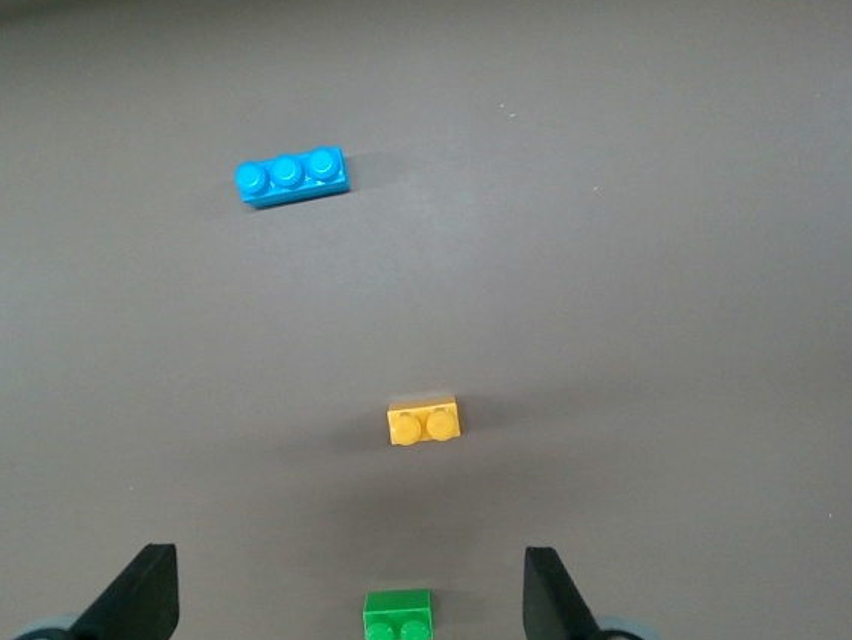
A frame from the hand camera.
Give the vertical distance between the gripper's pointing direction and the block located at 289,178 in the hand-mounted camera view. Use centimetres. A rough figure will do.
In the eye-in-hand camera, the up/down gap between the gripper's aim and the block located at 289,178 is 17cm up.
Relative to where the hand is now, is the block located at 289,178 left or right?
In this image, the block located at 289,178 sits on the gripper's left.
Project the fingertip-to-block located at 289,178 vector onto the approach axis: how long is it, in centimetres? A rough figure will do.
The approach-axis offset between the TCP and the block located at 289,178 is 36cm.
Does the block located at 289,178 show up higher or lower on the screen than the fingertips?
In the image, the block located at 289,178 appears higher than the fingertips.
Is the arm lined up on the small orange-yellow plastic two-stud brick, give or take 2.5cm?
nope
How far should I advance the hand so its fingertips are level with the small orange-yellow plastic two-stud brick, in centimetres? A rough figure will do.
The forward distance from the fingertips along the gripper's pointing direction to the small orange-yellow plastic two-stud brick is 35cm.
